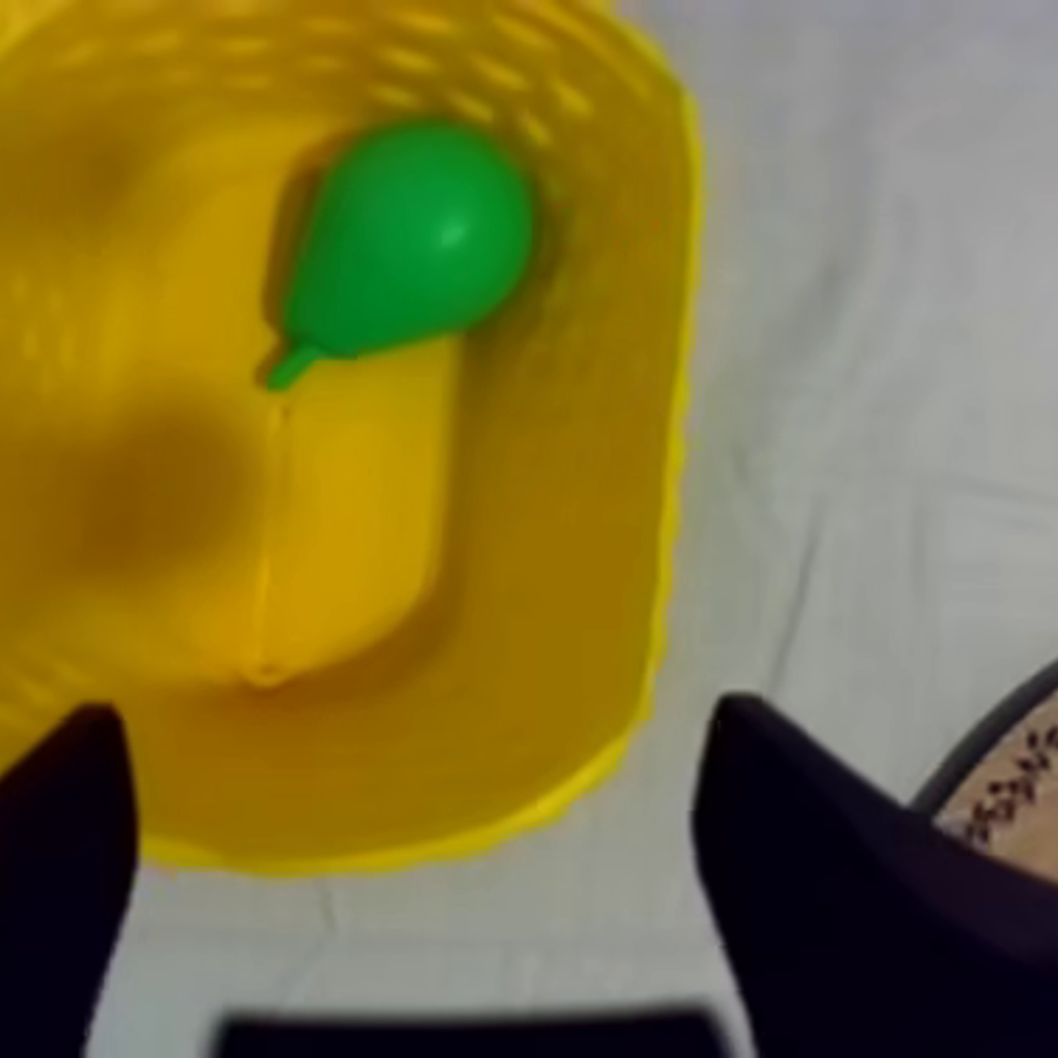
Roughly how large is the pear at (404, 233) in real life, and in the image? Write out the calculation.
Physical size ≈ 7.2 cm
Endpoints: (293, 268), (532, 194)
Apparent size = √((532 - 293)² + (268 - 194)²) = 250 px
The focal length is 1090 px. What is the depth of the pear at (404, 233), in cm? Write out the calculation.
Depth = focal length × physical size / apparent size = 1090 × 7.2 / 250 = 31.4 cm
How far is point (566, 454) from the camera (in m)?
0.30
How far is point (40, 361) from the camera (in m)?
0.30
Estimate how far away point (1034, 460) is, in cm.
37.8
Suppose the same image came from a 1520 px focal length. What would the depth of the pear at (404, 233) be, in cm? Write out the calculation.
Depth = focal length × physical size / apparent size = 1520 × 7.2 / 250 = 43.8 cm
